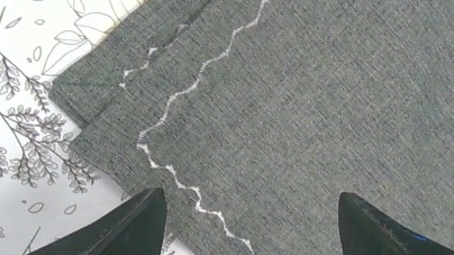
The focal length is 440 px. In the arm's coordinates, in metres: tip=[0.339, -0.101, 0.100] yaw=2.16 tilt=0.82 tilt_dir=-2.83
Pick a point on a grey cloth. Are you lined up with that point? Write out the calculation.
Grey cloth: pixel (416, 73)
Going straight down, the gripper lands at: (207, 168)
Error right in the picture ≈ 0.119 m
Error up in the picture ≈ 0.050 m
Picture right, in the arm's axes = (cos(yaw), sin(yaw)) = (cos(2.16), sin(2.16)) = (-0.556, 0.831)
Picture up, in the arm's axes = (-sin(yaw), cos(yaw)) = (-0.831, -0.556)
Move = error right * picture right + error up * picture up = 0.119 * (-0.556, 0.831) + 0.050 * (-0.831, -0.556) = (-0.108, 0.071) m
Target = tip + move = (0.339, -0.101) + (-0.108, 0.071) = (0.231, -0.030) m
Distance to move = sqrt((-0.108)^2 + 0.071^2) = 0.129 m
Lined up (within 0.02 m)? 0.129 >= 0.02, so no
